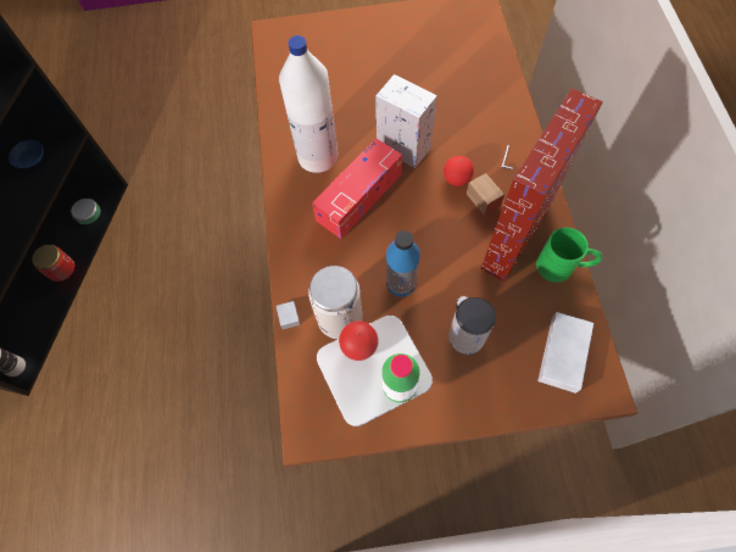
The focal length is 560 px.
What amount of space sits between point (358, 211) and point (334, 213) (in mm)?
64

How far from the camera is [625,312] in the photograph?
52.81 inches

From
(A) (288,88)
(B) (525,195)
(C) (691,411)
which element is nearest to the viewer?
(B) (525,195)

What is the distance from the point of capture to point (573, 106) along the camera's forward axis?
85.8cm

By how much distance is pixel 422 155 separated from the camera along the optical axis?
1.183 m

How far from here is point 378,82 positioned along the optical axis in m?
1.291

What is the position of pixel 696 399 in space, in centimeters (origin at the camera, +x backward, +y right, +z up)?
(-110.4, 64.4, -24.1)

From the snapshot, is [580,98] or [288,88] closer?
[580,98]

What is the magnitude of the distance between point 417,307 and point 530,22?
1624mm

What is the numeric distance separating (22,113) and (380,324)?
1377mm

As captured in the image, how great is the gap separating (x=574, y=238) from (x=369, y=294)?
1.289ft

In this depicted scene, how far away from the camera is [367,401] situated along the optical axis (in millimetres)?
875

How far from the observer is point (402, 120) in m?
1.078

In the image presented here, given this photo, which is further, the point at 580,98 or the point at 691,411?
the point at 691,411

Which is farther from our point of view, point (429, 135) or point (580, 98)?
point (429, 135)

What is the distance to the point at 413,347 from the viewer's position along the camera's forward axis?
0.908 metres

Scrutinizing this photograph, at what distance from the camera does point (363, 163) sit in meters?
1.113

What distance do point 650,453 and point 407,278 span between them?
98.7 centimetres

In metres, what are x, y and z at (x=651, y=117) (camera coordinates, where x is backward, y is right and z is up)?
(-1.121, 0.565, 0.316)

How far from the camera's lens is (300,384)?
1.006m

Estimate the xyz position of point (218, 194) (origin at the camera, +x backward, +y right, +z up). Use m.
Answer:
(-1.900, -0.509, 0.278)

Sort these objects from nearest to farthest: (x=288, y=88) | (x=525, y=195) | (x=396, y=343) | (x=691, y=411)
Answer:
(x=525, y=195), (x=396, y=343), (x=288, y=88), (x=691, y=411)

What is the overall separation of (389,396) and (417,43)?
886 mm
